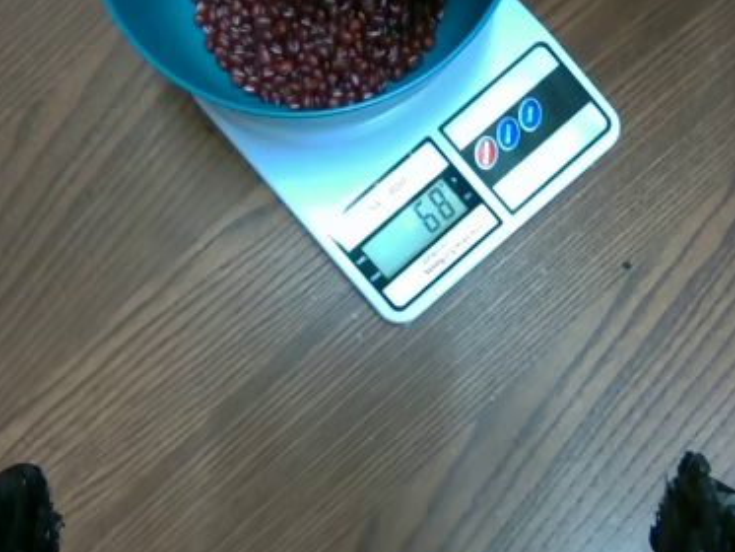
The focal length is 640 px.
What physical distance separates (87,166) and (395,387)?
0.660 ft

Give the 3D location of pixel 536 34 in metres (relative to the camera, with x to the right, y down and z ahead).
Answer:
(0.083, -0.119, 0.314)

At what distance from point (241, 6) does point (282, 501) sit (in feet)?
0.78

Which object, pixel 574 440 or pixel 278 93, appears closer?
pixel 278 93

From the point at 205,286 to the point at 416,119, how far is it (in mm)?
137

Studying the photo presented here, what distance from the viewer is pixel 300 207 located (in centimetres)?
31.3

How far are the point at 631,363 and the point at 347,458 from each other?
0.15 metres

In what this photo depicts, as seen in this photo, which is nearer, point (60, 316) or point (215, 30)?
point (215, 30)

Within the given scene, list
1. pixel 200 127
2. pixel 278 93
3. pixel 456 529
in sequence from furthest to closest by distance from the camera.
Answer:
pixel 200 127 → pixel 456 529 → pixel 278 93

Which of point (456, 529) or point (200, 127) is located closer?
point (456, 529)

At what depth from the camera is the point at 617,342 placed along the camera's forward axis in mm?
320

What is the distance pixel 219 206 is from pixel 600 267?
0.20m

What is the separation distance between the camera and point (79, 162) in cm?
34.3

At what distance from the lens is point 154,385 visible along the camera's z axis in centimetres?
33.0

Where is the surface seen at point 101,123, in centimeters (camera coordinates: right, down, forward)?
(-14.3, -8.2, 34.4)

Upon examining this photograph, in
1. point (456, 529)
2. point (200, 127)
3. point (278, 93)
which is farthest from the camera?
point (200, 127)

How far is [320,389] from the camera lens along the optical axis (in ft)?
1.07

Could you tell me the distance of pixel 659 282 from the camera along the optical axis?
32.2cm

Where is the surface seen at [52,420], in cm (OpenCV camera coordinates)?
(-16.4, 7.5, 33.1)

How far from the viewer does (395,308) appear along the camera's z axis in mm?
313

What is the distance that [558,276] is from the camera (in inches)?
12.78

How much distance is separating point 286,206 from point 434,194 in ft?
0.24

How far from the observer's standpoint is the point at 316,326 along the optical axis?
328 millimetres
